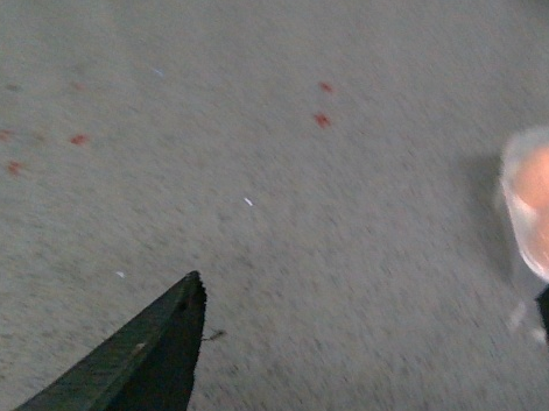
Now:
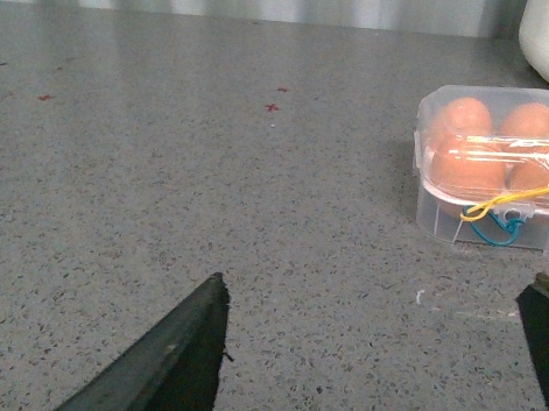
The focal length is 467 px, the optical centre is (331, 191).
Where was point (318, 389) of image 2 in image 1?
out of view
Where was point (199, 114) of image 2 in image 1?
[248, 142]
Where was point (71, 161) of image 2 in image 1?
[139, 238]
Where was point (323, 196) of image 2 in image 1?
[411, 256]
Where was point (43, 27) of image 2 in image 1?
[31, 12]
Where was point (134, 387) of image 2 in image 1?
on the gripper
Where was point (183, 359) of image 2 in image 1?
on the gripper
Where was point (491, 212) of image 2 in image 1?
out of view
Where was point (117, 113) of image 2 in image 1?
[161, 153]
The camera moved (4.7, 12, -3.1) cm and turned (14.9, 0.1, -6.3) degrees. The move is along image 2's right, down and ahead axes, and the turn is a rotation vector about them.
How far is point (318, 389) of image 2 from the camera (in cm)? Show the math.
In image 1: out of view, so can't triangulate
Estimated depth ≈ 18.9 cm
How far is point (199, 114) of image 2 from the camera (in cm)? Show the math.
In image 1: (248, 142)
Lens distortion: small
Without the rotation = (248, 142) rotated by (-14.9, -0.1, 6.3) degrees = (246, 255)
Shift in y = 255 − 114 = 141 px
Pixels from centre = 255 − 191 = 64 px
Depth = (focal length × move down − pixels from centre × move ahead) ÷ shift = (467 × 12 − 64 × (-3.1)) ÷ 141 = (5604 − (-198.4)) ÷ 141 = 5802.4 ÷ 141 = 41.2 cm
